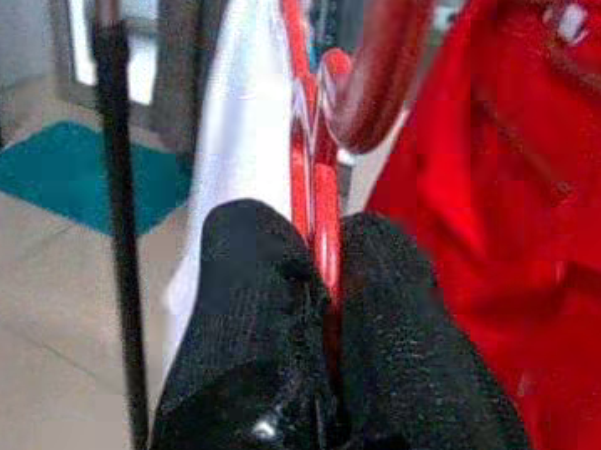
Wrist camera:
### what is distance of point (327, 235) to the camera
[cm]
9.0 cm

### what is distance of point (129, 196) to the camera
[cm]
56.2 cm

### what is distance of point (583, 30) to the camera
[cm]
34.1 cm

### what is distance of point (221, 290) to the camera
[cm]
7.3 cm

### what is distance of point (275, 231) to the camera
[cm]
8.3 cm

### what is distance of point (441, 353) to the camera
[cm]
6.8 cm

